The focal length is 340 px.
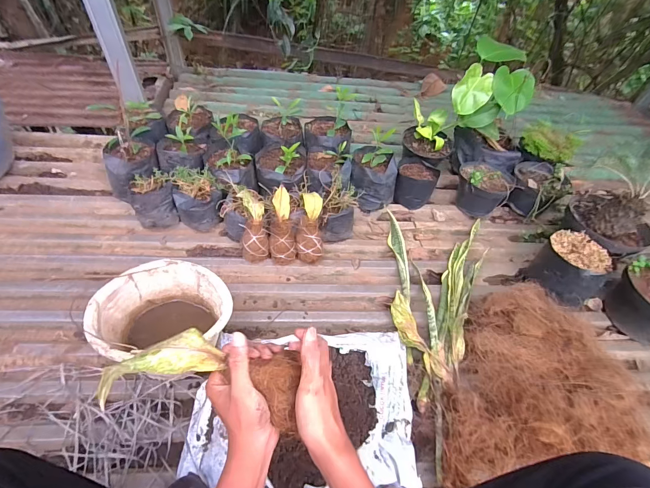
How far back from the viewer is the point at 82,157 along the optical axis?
1.172 m

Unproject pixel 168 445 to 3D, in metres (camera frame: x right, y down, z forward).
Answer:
(-0.298, 0.382, 0.640)

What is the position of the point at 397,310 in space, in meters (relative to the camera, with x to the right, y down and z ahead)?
(0.183, 0.166, 0.849)

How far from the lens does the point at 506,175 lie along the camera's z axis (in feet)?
3.552

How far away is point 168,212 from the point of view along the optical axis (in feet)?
3.137

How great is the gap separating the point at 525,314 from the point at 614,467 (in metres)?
0.411

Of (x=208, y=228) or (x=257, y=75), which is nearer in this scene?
(x=208, y=228)

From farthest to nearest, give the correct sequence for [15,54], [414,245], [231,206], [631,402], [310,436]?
1. [15,54]
2. [414,245]
3. [231,206]
4. [631,402]
5. [310,436]

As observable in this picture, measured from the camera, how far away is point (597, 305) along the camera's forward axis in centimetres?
92.0

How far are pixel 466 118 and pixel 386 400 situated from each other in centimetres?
87.7

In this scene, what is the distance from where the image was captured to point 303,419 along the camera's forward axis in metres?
0.342

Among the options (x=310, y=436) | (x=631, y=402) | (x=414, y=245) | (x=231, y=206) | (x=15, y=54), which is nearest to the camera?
(x=310, y=436)

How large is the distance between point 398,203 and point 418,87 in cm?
90.8

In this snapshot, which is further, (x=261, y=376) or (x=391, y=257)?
(x=391, y=257)

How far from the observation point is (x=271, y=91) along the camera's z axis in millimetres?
1497

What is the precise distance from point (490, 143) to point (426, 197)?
0.343 m

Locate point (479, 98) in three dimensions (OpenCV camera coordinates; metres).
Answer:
(0.462, -0.435, 1.009)

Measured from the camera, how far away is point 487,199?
3.420ft

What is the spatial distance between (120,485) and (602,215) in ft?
4.117

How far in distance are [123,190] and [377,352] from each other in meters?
0.844

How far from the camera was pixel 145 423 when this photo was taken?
0.649 m

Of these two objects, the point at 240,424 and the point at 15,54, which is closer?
the point at 240,424

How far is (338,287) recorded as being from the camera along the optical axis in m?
0.898
